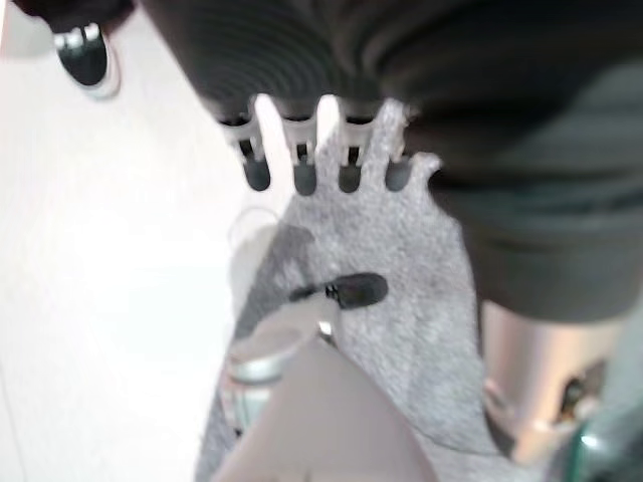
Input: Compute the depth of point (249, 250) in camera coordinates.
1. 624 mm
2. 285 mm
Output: 1. 624 mm
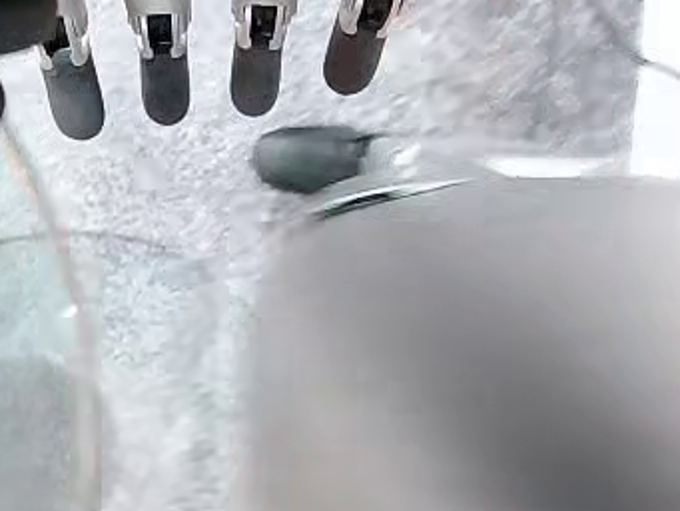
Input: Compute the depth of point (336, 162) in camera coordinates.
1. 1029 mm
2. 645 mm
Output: 2. 645 mm
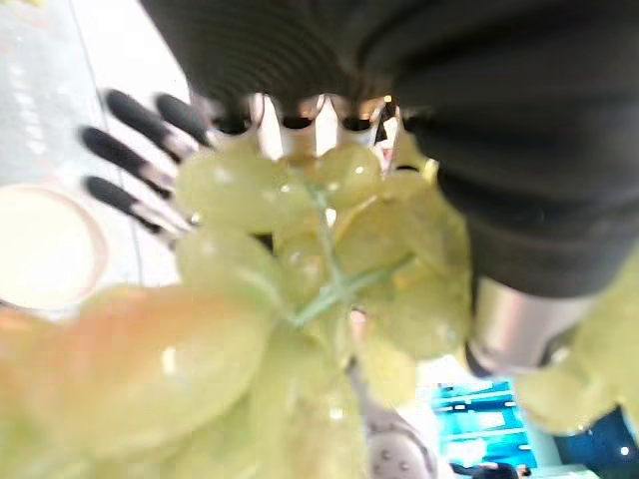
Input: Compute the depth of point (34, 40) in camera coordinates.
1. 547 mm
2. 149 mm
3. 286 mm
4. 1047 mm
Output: 1. 547 mm
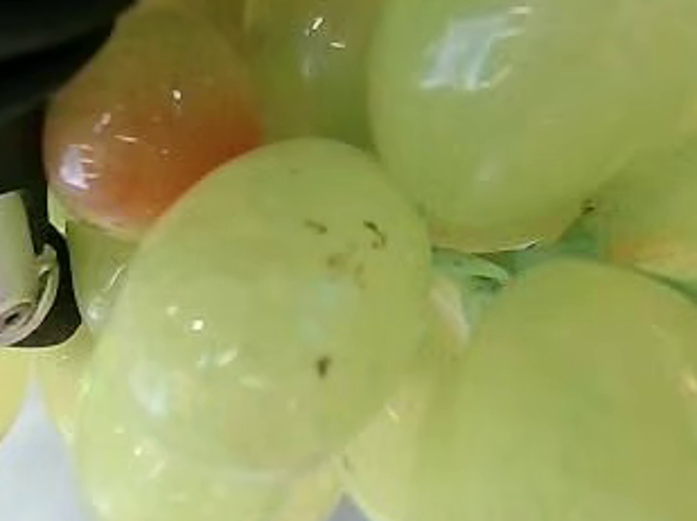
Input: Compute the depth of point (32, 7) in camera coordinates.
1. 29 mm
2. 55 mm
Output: 2. 55 mm
